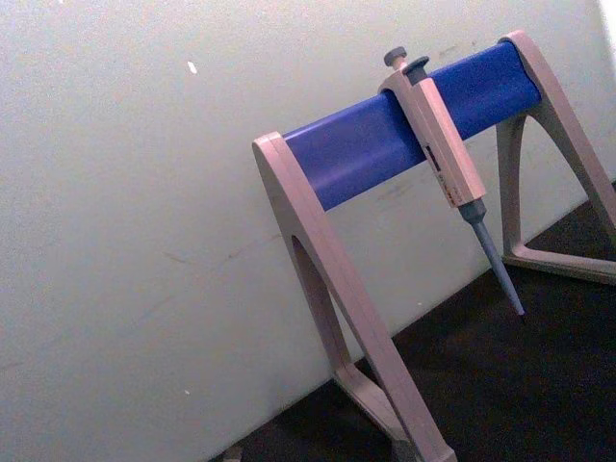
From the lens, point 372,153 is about 31.9cm away.
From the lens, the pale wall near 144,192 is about 39.2cm away.
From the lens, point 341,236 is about 49.4cm away.
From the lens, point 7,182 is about 33.7cm away.
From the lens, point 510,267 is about 54.2cm away.
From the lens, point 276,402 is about 47.5cm away.
